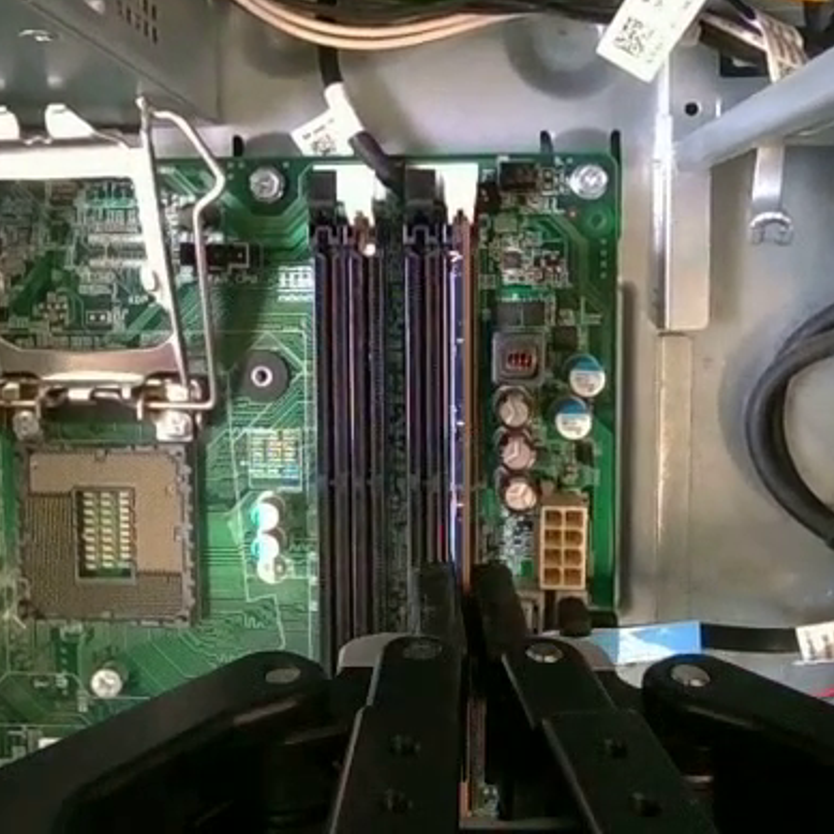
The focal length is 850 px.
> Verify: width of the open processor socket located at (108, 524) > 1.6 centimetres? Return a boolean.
true
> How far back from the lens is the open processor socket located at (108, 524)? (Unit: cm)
about 19.8 centimetres
